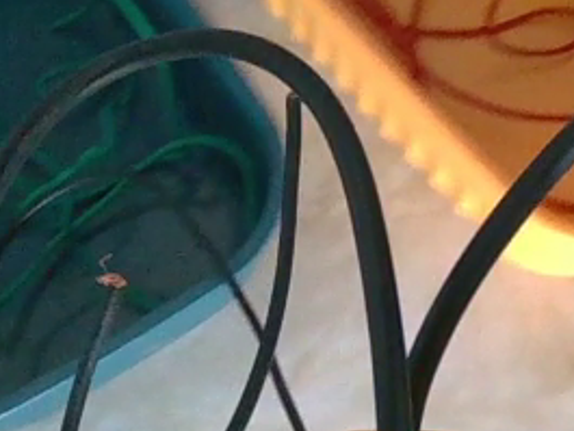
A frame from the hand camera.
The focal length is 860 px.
- Depth comparison between the point at (x=85, y=5) and the point at (x=334, y=408): which is farther?
- The point at (x=85, y=5)
- How far is the point at (x=330, y=44) located from the point at (x=538, y=395)?
- 6in
- What's the z-distance of the point at (x=7, y=109) from the camera?
- 15in
- how far apart the point at (x=334, y=408) and the point at (x=85, y=5)
- 8in
- What's the distance from my viewpoint to the point at (x=330, y=44)?
- 14in
- What distance separates the point at (x=395, y=172) from the camera?
- 14in
